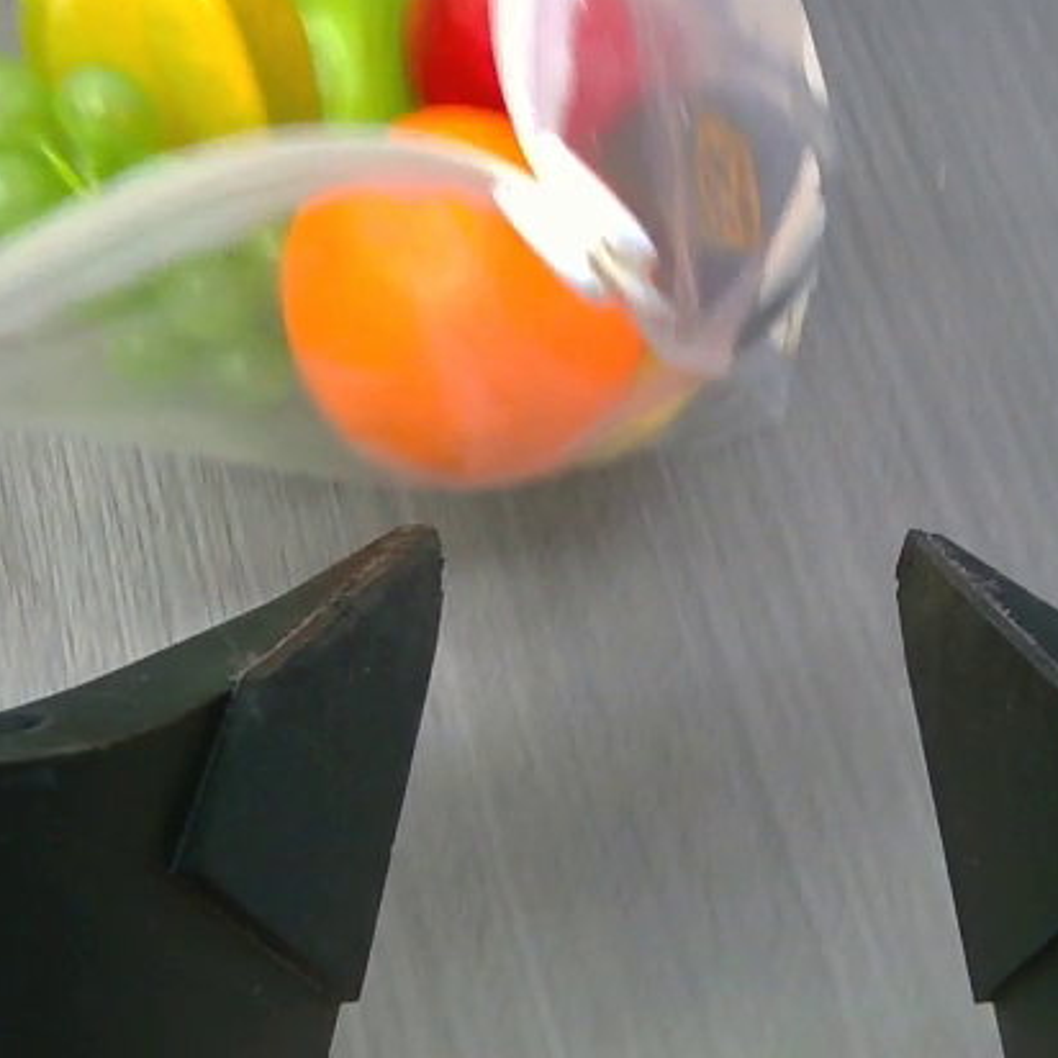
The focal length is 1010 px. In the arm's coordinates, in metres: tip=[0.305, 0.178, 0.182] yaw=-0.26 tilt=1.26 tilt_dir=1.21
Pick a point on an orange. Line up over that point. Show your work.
Orange: pixel (453, 358)
Where the gripper would land: (494, 693)
Gap right in the picture ≈ -0.031 m
Gap up in the picture ≈ 0.042 m
Picture right, in the arm's axes = (cos(yaw), sin(yaw)) = (cos(-0.26), sin(-0.26)) = (0.966, -0.257)
Picture up, in the arm's axes = (-sin(yaw), cos(yaw)) = (0.257, 0.966)
Move = gap right × picture right + gap up × picture up = -0.031 × (0.966, -0.257) + 0.042 × (0.257, 0.966) = (-0.019, 0.049) m
Goal = tip + move = (0.305, 0.178) + (-0.019, 0.049) = (0.286, 0.227) m
Distance to move = √((-0.019)² + 0.049²) = 0.053 m
Lined up to begin with (within 0.02 m)? 0.053 ≥ 0.02, so no
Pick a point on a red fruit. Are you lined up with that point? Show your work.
Red fruit: pixel (448, 24)
Where the gripper would land: (494, 693)
Gap right in the picture ≈ -0.039 m
Gap up in the picture ≈ 0.146 m
Picture right, in the arm's axes = (cos(yaw), sin(yaw)) = (cos(-0.26), sin(-0.26)) = (0.966, -0.257)
Picture up, in the arm's axes = (-sin(yaw), cos(yaw)) = (0.257, 0.966)
Move = gap right × picture right + gap up × picture up = -0.039 × (0.966, -0.257) + 0.146 × (0.257, 0.966) = (0.000, 0.151) m
Goal = tip + move = (0.305, 0.178) + (0.000, 0.151) = (0.305, 0.329) m
Distance to move = √(0.000² + 0.151²) = 0.151 m
Lined up (within 0.02 m)? 0.151 ≥ 0.02, so no
